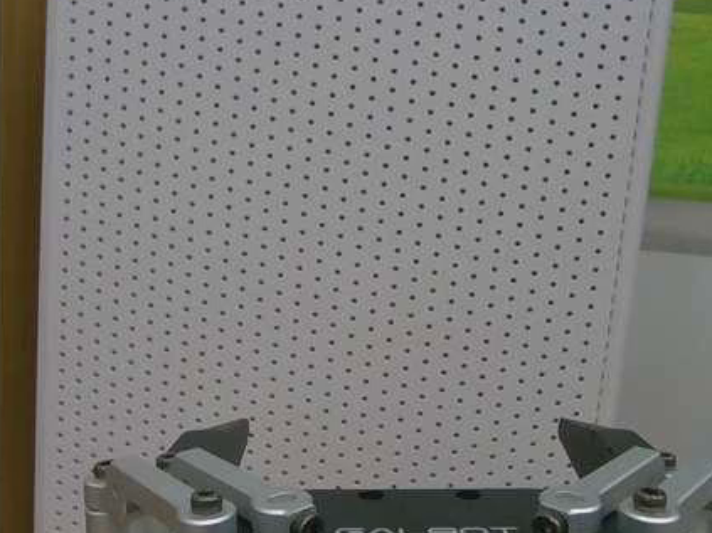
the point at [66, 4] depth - 58.0 centimetres
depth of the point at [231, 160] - 58.2 centimetres
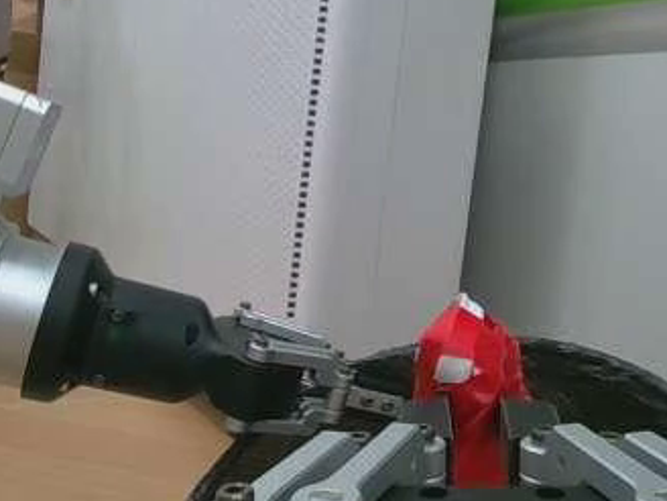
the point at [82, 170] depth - 233.0 centimetres
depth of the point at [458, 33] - 114.8 centimetres
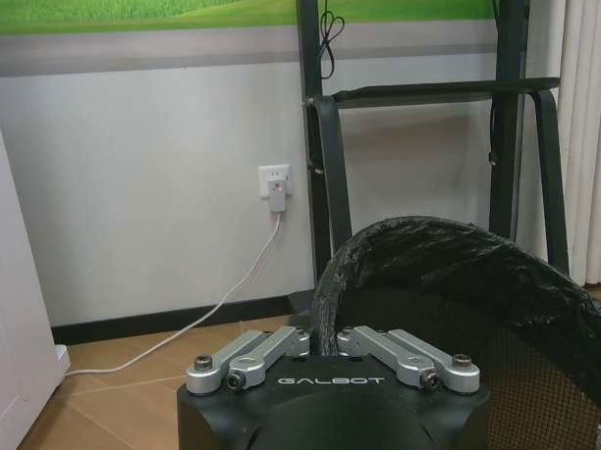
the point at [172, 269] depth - 103.3 centimetres
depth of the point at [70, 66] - 89.0 centimetres
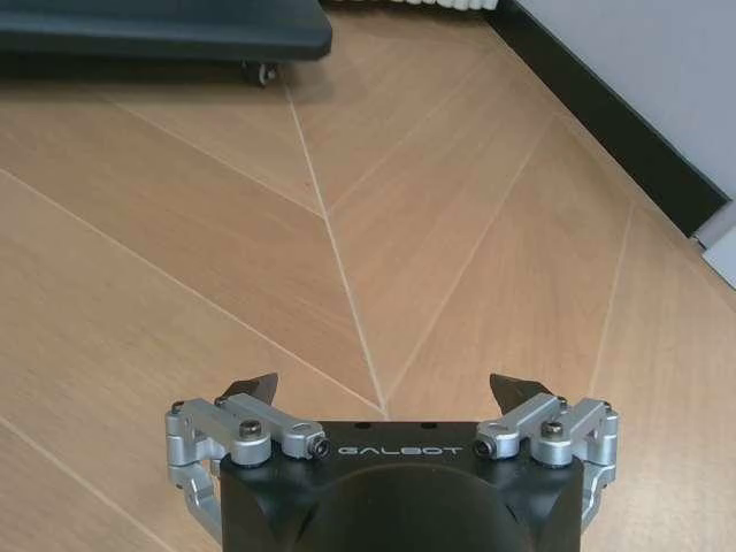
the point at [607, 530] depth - 30.8 centimetres
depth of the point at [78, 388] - 28.9 centimetres
